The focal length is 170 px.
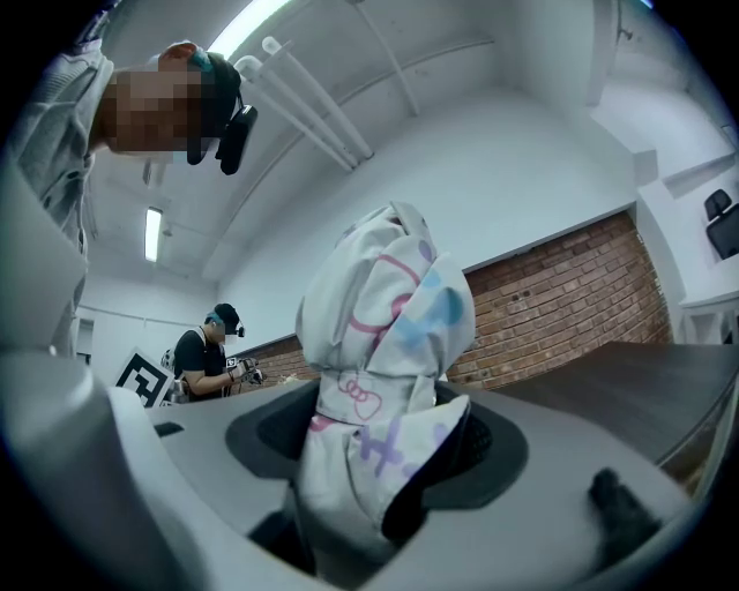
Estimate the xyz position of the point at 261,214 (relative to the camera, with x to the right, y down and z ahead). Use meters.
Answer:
(-1.588, -1.187, 2.159)

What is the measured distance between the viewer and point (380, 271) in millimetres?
91

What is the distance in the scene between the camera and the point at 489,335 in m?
0.858

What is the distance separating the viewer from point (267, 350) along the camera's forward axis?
1.947 metres

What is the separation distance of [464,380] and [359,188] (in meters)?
1.674

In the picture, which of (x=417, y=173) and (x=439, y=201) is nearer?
(x=439, y=201)

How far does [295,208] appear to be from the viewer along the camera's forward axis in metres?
1.941

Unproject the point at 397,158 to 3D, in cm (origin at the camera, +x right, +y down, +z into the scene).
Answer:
(23.3, -118.3, 127.0)

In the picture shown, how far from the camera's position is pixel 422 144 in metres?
1.175

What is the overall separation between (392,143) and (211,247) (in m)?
3.444

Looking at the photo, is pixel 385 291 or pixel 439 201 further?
pixel 439 201

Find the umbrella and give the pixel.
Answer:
(388,335)

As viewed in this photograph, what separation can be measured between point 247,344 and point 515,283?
2.836m

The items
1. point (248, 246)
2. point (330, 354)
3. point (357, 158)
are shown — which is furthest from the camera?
point (248, 246)

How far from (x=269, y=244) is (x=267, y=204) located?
1.881 ft

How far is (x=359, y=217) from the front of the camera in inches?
52.97

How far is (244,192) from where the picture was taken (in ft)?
6.074

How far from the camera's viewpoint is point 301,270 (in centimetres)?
160.4
